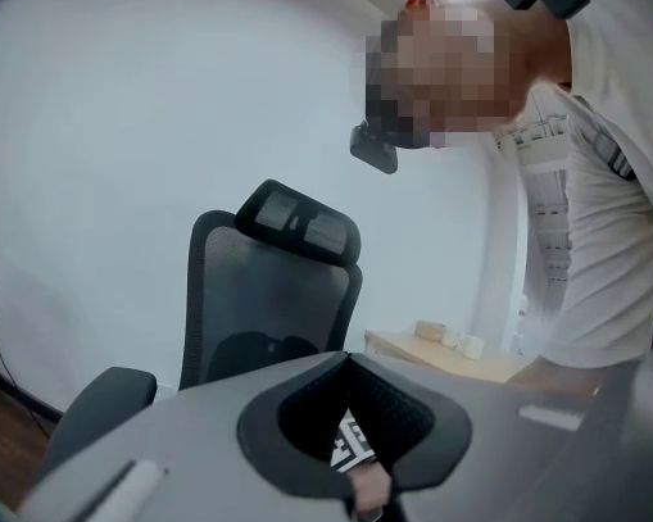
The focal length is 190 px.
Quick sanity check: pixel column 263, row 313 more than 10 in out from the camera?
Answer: yes
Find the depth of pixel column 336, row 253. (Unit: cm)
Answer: Pixel column 336, row 253 sits about 56.7 cm away.
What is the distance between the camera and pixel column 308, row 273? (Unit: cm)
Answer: About 54.9 cm from the camera.
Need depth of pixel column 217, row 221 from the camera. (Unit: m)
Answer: Maybe 0.431 m.
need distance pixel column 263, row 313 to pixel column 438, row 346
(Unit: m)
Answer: Looks like 0.812 m.
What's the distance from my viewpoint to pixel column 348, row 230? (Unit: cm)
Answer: That's 57.1 cm.
